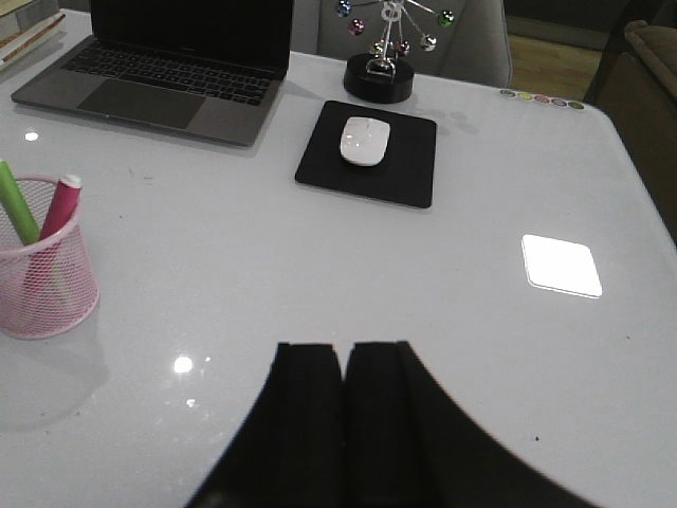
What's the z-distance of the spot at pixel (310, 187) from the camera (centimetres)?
The camera is 60.7cm from the spot at pixel (310, 187).
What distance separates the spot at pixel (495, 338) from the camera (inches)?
Looks like 18.9in.
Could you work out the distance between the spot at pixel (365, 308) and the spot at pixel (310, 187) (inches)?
7.2in
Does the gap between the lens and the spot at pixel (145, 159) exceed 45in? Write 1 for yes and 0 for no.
0
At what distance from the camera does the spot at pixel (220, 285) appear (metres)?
It's about 0.484m away.
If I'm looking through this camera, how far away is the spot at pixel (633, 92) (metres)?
Depth: 1.434m.
